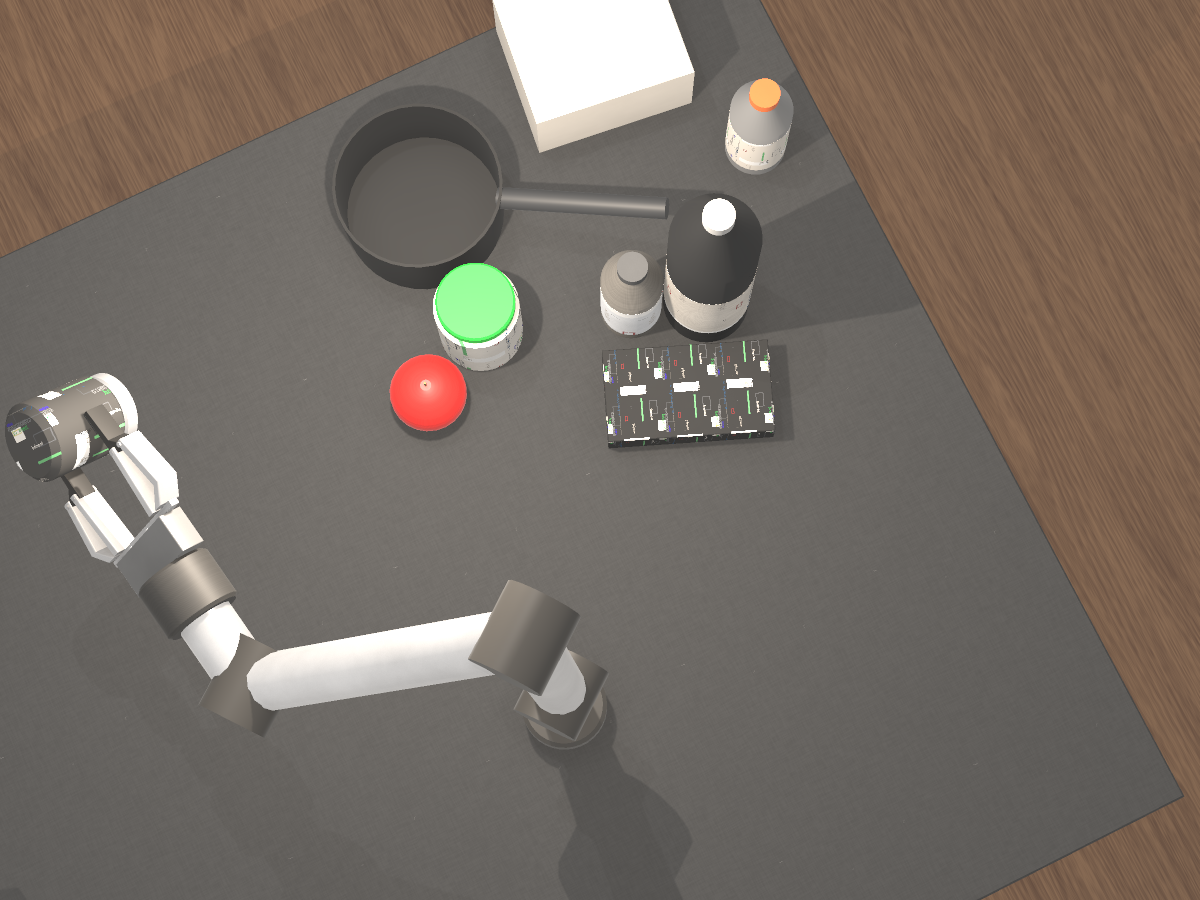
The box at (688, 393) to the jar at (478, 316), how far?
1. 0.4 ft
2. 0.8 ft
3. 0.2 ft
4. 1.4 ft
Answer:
2
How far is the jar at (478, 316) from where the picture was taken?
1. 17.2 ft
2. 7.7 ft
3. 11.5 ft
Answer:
2
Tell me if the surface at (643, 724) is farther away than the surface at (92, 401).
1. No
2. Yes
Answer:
2
